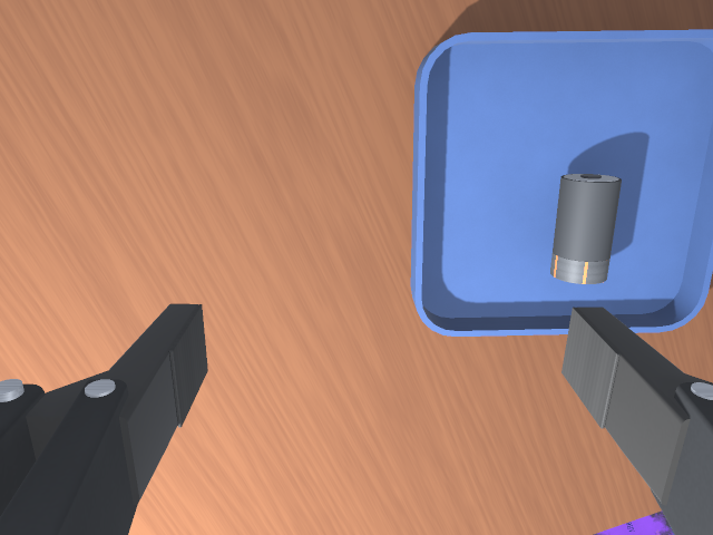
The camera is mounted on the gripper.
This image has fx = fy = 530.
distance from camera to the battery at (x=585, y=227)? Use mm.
306mm
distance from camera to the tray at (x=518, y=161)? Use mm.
325mm
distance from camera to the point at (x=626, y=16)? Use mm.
304mm
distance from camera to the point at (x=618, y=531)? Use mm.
1326mm
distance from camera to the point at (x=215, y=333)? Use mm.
360mm
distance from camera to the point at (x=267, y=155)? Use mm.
324mm
